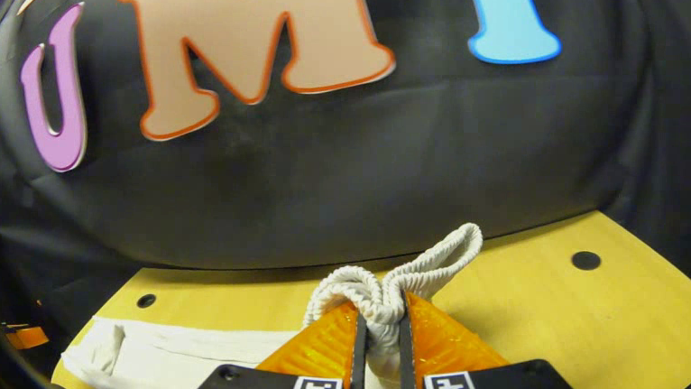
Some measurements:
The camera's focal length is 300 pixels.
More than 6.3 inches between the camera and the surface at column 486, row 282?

Yep.

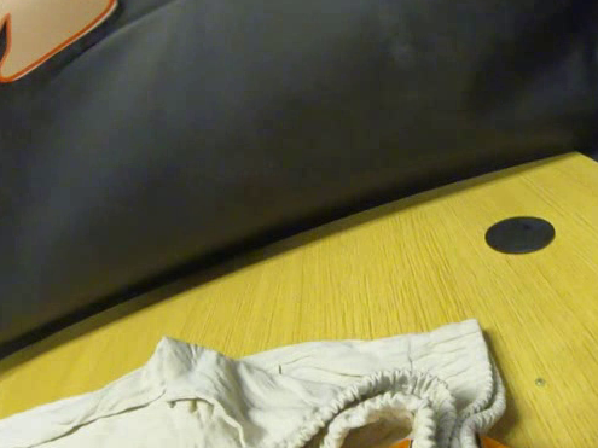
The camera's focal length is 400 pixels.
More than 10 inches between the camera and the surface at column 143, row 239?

Yep.

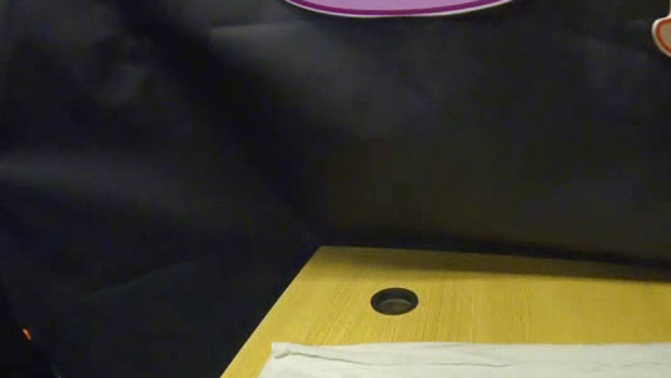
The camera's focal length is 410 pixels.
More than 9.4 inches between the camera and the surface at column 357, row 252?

Yep.

